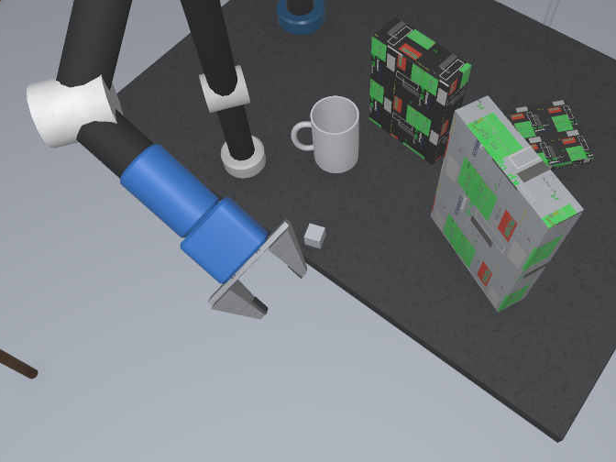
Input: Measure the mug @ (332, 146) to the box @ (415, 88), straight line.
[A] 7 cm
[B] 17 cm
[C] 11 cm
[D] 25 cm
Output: B
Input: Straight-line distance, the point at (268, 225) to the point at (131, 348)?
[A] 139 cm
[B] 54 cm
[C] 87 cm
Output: C
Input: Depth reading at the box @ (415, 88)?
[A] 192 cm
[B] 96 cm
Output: B
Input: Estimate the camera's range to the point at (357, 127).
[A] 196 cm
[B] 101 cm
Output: B
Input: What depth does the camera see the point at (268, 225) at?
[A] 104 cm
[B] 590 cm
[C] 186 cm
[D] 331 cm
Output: A
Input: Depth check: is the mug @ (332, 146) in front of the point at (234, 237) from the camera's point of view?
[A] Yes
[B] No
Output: B
